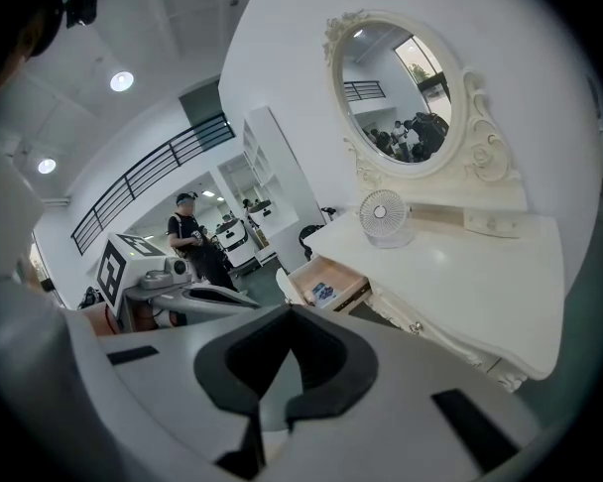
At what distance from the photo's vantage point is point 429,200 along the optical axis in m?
0.384

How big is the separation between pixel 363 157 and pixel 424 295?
645 mm

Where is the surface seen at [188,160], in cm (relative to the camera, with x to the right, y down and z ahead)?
(-294.8, -211.0, 303.4)

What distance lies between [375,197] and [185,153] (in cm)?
476.4

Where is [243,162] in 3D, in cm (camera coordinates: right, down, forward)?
(-150.8, -206.0, 346.0)

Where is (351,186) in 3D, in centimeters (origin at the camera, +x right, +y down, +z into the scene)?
(30.9, -32.9, 86.4)

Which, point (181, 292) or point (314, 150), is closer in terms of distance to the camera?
point (181, 292)

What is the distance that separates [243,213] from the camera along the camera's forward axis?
3.530 metres

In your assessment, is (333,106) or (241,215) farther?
(241,215)

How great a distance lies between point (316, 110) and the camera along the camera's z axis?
0.717m

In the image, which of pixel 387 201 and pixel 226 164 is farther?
pixel 226 164

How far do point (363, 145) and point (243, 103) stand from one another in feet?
7.074

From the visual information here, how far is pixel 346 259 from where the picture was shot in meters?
0.527

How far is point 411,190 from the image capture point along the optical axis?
20.54 inches

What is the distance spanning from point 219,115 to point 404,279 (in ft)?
16.717

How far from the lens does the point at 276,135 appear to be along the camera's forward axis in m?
1.244

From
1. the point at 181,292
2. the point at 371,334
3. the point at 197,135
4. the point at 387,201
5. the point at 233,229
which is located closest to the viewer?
the point at 371,334

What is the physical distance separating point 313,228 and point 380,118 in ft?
3.099

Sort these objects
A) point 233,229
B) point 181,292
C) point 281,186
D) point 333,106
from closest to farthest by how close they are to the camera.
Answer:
point 181,292 → point 333,106 → point 281,186 → point 233,229

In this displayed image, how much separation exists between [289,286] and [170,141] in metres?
5.095

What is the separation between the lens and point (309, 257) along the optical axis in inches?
51.07

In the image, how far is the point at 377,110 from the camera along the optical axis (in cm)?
46.1

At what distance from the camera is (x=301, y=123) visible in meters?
0.920
